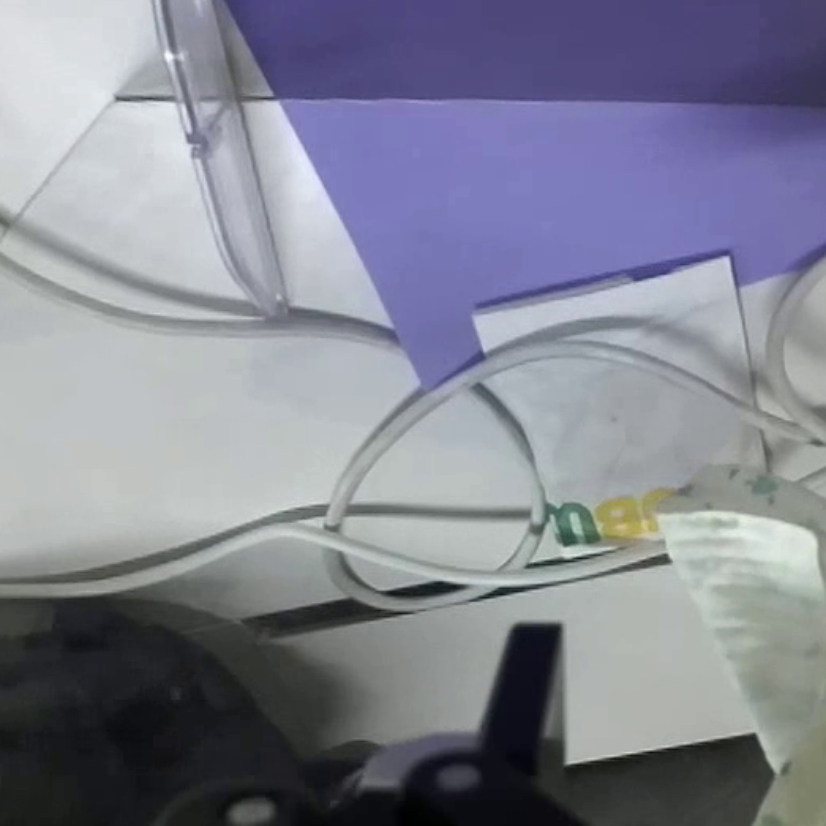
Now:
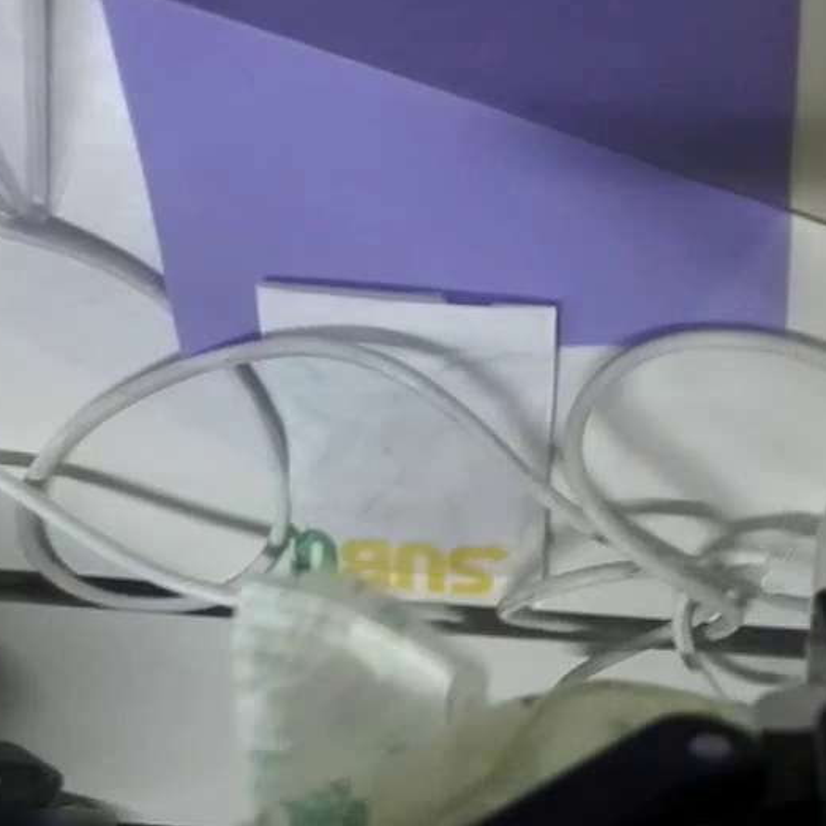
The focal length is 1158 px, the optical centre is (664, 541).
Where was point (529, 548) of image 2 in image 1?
[754, 467]
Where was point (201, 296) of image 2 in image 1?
[429, 337]
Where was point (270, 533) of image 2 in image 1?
[531, 515]
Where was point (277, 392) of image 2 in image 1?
[509, 398]
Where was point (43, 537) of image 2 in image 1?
[348, 569]
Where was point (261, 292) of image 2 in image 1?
[477, 319]
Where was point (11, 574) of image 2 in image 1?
[329, 605]
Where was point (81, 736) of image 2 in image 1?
[414, 720]
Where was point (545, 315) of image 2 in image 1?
[720, 264]
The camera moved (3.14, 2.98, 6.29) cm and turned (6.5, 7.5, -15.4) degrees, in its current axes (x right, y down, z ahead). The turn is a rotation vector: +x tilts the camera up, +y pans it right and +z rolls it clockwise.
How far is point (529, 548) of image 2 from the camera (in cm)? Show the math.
Same point in image 1: (754, 467)
Lens distortion: small
Corrected for the turn = (754, 467) rotated by (-6.5, -7.5, 15.4) degrees = (603, 603)
Parallax in x = 603 - 529 = 74 px
Pixels from centre = 603 - 664 = -61 px
Depth = (focal length · move right - pixels from centre · move ahead) / parallax = (1158 · 3.14 - (-61) · 6.29) / 74 = (3636.12 - (-383.69)) / 74 = 4019.81 / 74 = 54.3 cm
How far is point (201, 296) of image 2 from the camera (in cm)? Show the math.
Same point in image 1: (429, 337)
Lens distortion: small
Corrected for the turn = (429, 337) rotated by (-6.5, -7.5, 15.4) degrees = (320, 388)
Parallax in x = 320 - 201 = 119 px
Pixels from centre = 320 - 664 = -344 px
Depth = (focal length · move right - pixels from centre · move ahead) / parallax = (1158 · 3.14 - (-344) · 6.29) / 119 = (3636.12 - (-2163.76)) / 119 = 5799.88 / 119 = 48.7 cm
